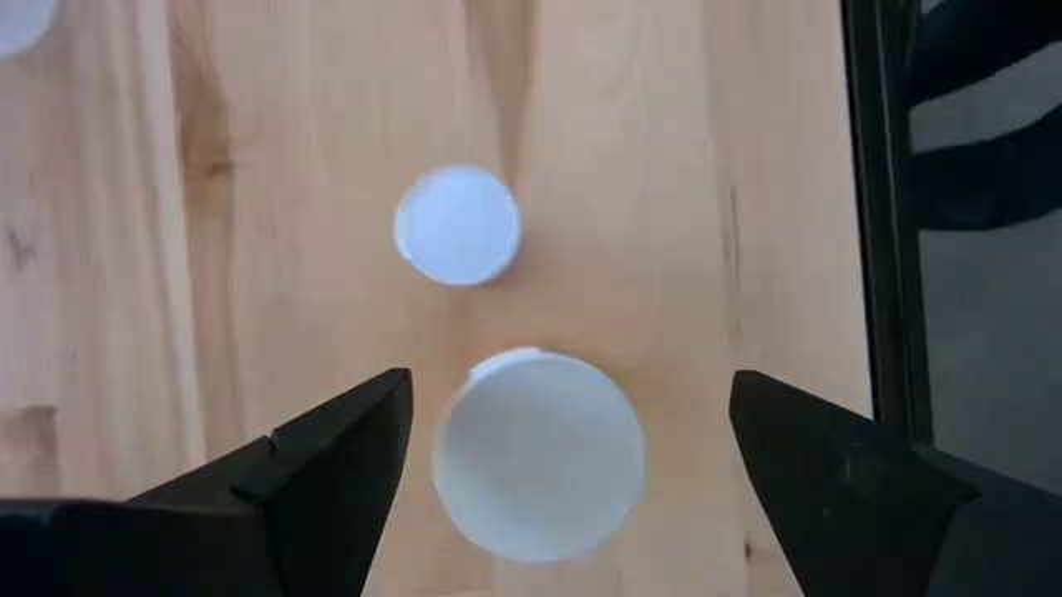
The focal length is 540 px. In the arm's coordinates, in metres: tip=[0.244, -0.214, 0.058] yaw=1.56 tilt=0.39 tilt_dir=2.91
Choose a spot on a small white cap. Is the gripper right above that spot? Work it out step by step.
Small white cap: pixel (457, 224)
Spot straight below the gripper: (571, 386)
Error right in the image ≈ -0.026 m
Error up in the image ≈ 0.038 m
Image right, in the arm's axes = (cos(yaw), sin(yaw)) = (cos(1.56), sin(1.56)) = (0.011, 1.000)
Image up, in the arm's axes = (-sin(yaw), cos(yaw)) = (-1.000, 0.011)
Move = error right × image right + error up × image up = -0.026 × (0.011, 1.000) + 0.038 × (-1.000, 0.011) = (-0.038, -0.026) m
Goal = tip + move = (0.244, -0.214) + (-0.038, -0.026) = (0.206, -0.240) m
Distance to move = √((-0.038)² + (-0.026)²) = 0.046 m
Lined up (within 0.02 m)? 0.046 ≥ 0.02, so no
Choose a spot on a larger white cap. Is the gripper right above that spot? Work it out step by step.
Larger white cap: pixel (540, 451)
Spot straight below the gripper: (571, 386)
Error right in the image ≈ -0.007 m
Error up in the image ≈ -0.015 m
Image right, in the arm's axes = (cos(yaw), sin(yaw)) = (cos(1.56), sin(1.56)) = (0.011, 1.000)
Image up, in the arm's axes = (-sin(yaw), cos(yaw)) = (-1.000, 0.011)
Move = error right × image right + error up × image up = -0.007 × (0.011, 1.000) + (-0.015) × (-1.000, 0.011) = (0.015, -0.007) m
Goal = tip + move = (0.244, -0.214) + (0.015, -0.007) = (0.259, -0.221) m
Distance to move = √(0.015² + (-0.007)²) = 0.017 m
Lined up (within 0.02 m)? 0.017 < 0.02, so yes
